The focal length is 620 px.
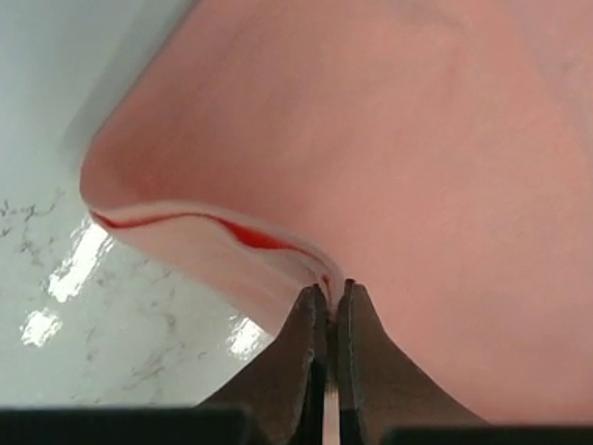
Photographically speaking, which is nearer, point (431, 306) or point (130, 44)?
point (130, 44)

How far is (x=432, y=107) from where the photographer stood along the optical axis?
0.836ft

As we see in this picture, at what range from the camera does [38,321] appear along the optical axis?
225 mm

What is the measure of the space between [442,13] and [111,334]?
178mm

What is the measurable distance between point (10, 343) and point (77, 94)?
9.4 cm

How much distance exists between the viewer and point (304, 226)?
0.255 meters

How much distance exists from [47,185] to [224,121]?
62 millimetres

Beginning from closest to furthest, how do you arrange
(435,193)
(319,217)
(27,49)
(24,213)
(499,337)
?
(27,49)
(24,213)
(319,217)
(435,193)
(499,337)

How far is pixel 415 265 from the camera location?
29.5cm

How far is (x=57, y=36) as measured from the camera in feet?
0.604

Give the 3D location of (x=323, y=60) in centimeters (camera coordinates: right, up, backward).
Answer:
(1.0, 5.9, -22.4)

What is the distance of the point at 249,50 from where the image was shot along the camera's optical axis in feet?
0.690

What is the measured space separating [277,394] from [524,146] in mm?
244

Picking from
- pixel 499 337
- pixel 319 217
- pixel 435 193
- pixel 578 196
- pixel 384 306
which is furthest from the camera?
pixel 499 337

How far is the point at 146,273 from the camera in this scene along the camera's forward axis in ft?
0.769

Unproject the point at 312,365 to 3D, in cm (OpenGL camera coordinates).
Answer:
(0.2, -2.1, -9.2)

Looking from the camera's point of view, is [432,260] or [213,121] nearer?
[213,121]

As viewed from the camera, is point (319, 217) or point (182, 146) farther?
point (319, 217)

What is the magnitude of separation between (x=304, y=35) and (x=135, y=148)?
0.231 ft

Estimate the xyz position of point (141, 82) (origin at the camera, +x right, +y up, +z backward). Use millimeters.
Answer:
(-50, 45, -200)

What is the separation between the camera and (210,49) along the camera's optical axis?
20.5cm

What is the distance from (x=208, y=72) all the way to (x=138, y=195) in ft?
0.160

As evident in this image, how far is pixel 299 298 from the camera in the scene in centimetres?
12.6
